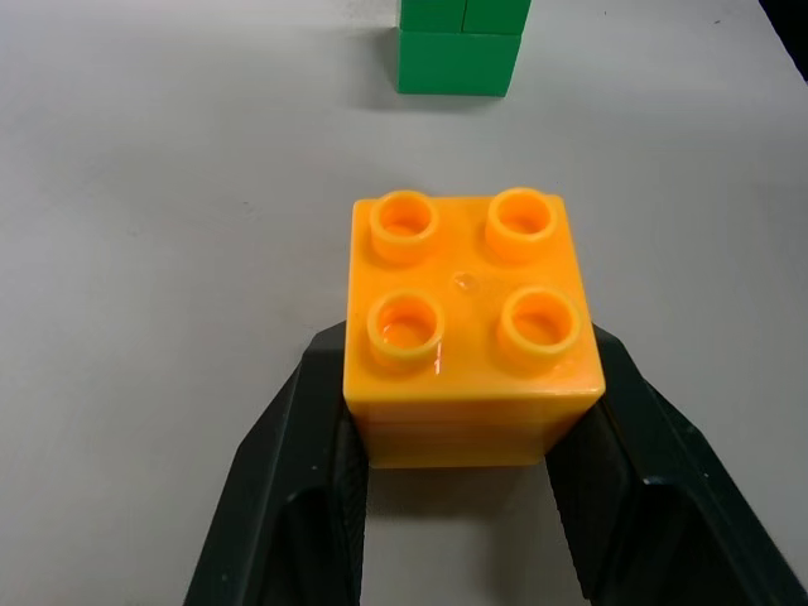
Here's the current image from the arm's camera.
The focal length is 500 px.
What is the longest measurement of the green cube at column 438, row 63? I need it in cm.
3
How far into the scene is the orange cube at column 472, row 362, counting from the camera? I need it in cm.
7
